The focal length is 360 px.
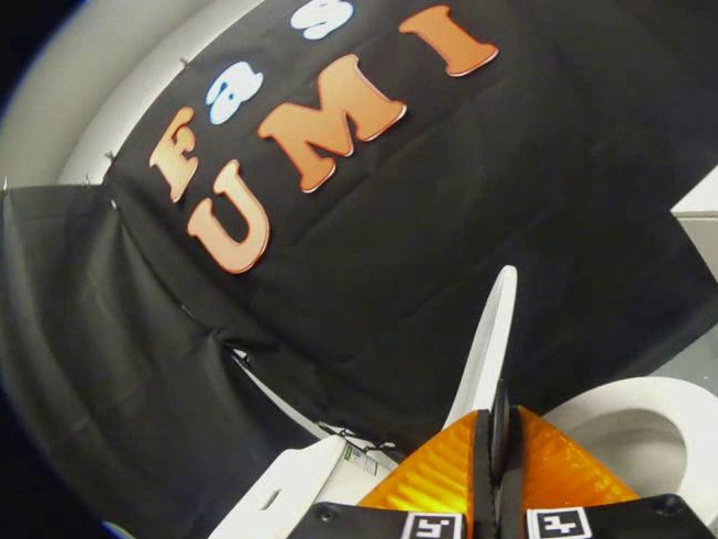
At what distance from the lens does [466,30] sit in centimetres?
84.3

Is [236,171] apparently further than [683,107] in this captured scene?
Yes

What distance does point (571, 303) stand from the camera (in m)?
0.936

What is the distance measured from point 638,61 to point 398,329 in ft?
4.161

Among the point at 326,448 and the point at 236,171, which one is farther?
the point at 236,171

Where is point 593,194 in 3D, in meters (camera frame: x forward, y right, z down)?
(0.841, 0.644, -0.256)

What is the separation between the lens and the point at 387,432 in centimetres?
133.8

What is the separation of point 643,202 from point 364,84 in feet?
3.143

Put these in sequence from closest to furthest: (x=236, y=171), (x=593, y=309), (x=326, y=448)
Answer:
(x=326, y=448) → (x=593, y=309) → (x=236, y=171)

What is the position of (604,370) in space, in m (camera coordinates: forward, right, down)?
(0.952, 0.785, 0.403)

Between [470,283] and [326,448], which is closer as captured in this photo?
[326,448]

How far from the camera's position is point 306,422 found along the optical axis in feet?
4.520

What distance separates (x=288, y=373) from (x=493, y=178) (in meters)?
1.105

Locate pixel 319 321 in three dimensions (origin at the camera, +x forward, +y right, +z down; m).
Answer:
(1.238, -0.144, 0.201)

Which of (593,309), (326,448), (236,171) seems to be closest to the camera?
(326,448)

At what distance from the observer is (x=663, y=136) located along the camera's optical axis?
72.4 cm

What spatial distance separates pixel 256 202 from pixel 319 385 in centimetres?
79.5

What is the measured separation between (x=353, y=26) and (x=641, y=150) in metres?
1.049

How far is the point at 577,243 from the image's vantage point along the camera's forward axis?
0.889 m

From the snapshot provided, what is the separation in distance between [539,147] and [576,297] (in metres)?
0.529

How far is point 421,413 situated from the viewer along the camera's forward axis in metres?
1.229

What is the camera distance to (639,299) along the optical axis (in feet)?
2.822

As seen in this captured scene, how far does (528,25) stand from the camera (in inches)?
30.51
